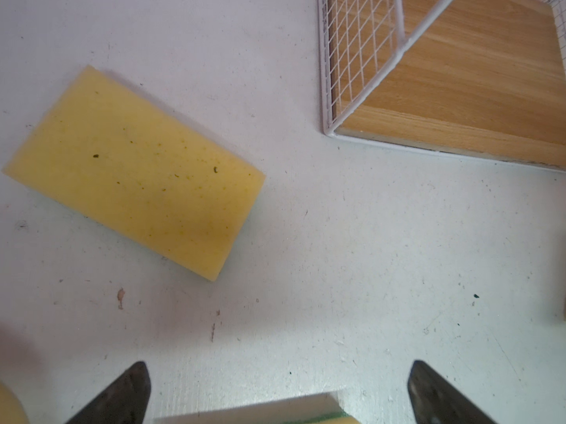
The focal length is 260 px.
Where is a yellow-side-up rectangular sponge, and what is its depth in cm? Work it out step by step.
Pixel: (106, 156)
Edge pixels: (108, 227), (167, 114)
Size in pixels = √((167 − 108)² + (227 − 114)²) = 127 px
Actual size ≈ 6.8 cm
Distance from the camera = focal length × actual size ÷ size in pixels = 260 × 6.8 ÷ 127 = 13.9 cm
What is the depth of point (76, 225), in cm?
15.0
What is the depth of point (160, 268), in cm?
15.9
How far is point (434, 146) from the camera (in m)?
0.223
